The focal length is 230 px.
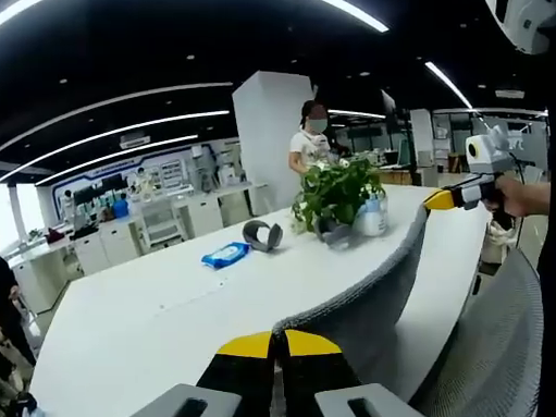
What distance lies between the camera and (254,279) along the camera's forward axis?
2.207 ft

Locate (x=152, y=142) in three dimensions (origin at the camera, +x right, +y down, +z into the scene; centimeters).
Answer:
(-342.9, -187.1, 548.9)

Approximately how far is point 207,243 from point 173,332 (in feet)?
2.14

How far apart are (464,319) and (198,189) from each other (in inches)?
149.50

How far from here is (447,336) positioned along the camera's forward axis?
0.29 m

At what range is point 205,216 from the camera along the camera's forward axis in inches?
114.79

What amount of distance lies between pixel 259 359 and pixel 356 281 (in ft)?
1.81

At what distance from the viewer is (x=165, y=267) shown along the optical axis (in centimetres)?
85.4

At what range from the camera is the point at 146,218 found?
100.55 inches

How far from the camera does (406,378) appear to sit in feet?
0.80

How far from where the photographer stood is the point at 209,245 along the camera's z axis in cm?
105.1

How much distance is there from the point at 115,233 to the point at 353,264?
2.69 m

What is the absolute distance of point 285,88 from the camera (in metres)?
3.54

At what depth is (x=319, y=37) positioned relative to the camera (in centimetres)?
258.4

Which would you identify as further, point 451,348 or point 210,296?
point 210,296

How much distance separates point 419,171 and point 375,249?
263.0 cm

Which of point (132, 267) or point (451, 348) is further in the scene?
point (132, 267)

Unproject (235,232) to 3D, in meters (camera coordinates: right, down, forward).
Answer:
(-0.224, 0.124, 1.194)

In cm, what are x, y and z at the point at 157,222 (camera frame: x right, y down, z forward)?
(-152.5, 15.5, 262.4)

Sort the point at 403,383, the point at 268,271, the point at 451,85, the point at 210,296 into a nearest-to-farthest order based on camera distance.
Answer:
the point at 403,383 → the point at 210,296 → the point at 268,271 → the point at 451,85

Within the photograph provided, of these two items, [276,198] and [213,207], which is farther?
[276,198]

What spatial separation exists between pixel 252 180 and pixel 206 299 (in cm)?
356.8

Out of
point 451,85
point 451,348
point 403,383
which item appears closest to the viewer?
point 403,383
